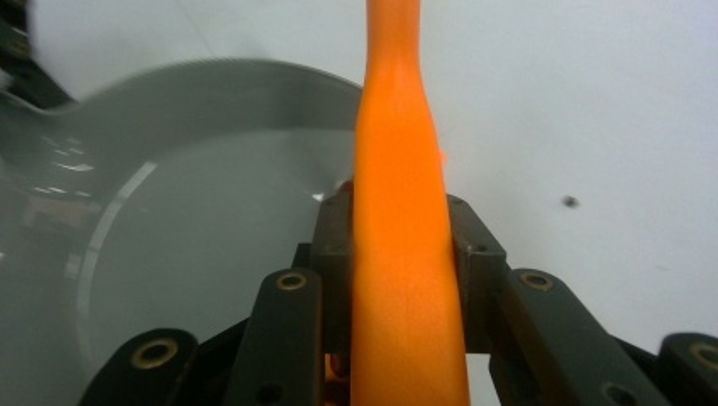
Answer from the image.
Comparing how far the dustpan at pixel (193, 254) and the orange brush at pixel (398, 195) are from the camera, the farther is the dustpan.
